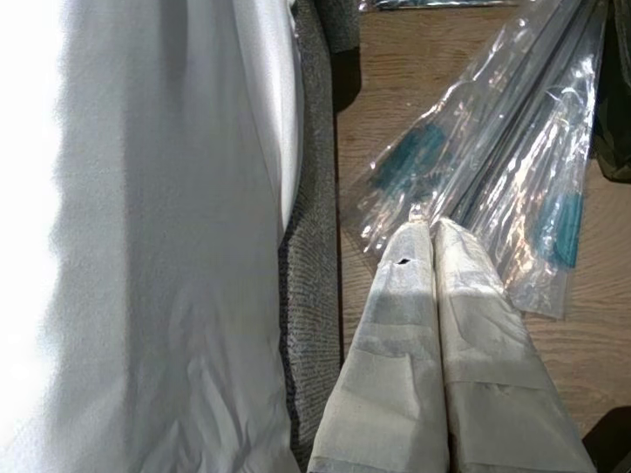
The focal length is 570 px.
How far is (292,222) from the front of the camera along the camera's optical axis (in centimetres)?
38.5

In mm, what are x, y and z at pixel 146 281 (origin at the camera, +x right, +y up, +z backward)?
(-53, -15, -184)

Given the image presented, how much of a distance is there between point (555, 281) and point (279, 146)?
0.439 meters

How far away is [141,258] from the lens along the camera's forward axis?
7.22 inches

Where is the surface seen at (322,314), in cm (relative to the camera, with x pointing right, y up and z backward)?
(0.6, -6.4, -46.5)

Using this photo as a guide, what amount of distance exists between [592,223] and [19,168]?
0.649 metres

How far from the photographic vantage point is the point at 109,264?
0.168 meters

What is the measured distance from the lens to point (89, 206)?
165 millimetres

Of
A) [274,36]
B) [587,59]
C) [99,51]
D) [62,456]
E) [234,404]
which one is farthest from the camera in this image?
[587,59]

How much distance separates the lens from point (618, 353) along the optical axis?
0.625m

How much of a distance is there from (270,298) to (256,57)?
130mm

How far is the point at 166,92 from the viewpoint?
20.1cm

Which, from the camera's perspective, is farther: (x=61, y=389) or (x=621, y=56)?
(x=621, y=56)

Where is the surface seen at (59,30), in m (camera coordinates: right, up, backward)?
(-0.069, 0.056, -0.163)

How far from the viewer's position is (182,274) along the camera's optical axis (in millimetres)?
211

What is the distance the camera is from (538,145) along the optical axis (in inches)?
24.59

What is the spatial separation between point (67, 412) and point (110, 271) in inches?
1.59

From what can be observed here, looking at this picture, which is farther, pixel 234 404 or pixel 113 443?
pixel 234 404

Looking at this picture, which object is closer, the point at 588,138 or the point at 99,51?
the point at 99,51

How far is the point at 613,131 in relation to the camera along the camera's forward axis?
611 millimetres

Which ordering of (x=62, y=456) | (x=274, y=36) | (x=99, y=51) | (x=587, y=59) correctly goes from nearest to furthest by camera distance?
(x=62, y=456) < (x=99, y=51) < (x=274, y=36) < (x=587, y=59)

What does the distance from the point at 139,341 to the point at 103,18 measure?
0.095 metres

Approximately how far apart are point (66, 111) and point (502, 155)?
1.798ft
